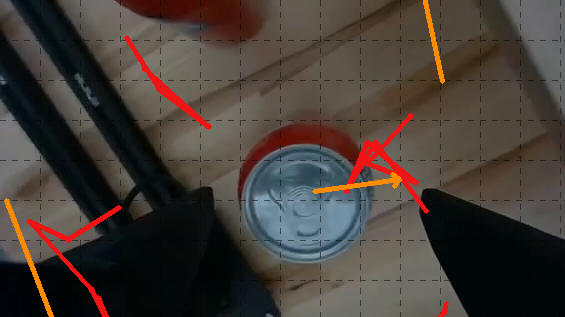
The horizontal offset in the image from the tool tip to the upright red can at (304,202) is 5 millimeters left.
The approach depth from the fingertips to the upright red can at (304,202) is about 24 millimeters.
